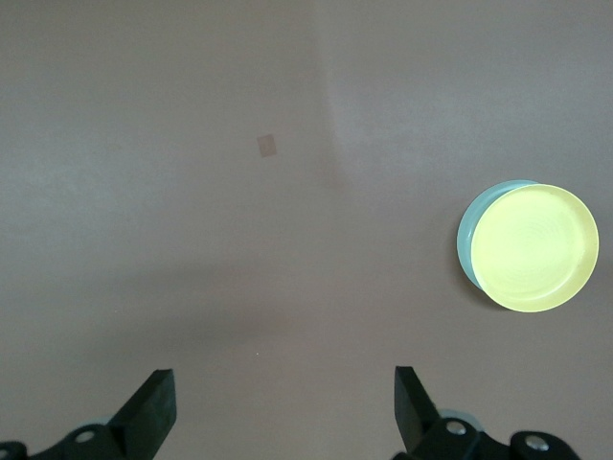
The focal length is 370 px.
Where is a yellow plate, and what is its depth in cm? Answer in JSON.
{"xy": [534, 240], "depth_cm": 53.5}
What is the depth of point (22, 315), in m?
0.578
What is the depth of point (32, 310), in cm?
57.7
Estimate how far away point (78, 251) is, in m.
0.566
